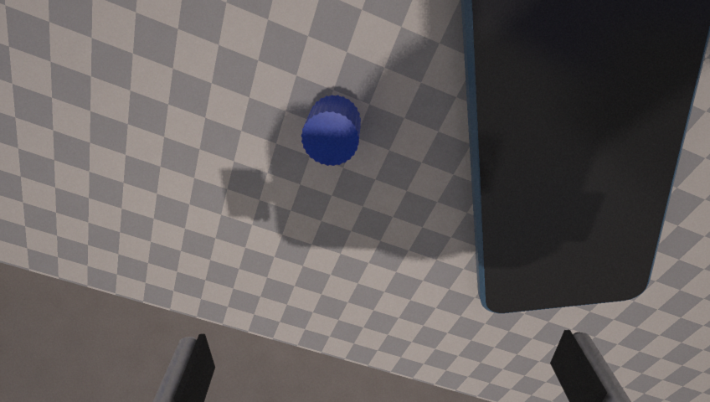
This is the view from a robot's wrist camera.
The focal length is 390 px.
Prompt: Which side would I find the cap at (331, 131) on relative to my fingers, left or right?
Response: left

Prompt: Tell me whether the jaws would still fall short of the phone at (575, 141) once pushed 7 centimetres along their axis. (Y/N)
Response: N

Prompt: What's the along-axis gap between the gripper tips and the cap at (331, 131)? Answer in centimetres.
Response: roughly 4.6 centimetres

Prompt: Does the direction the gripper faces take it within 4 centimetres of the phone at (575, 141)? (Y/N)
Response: N

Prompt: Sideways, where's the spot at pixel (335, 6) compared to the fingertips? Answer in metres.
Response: 0.014 metres left

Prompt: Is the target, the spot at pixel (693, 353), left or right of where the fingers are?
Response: right

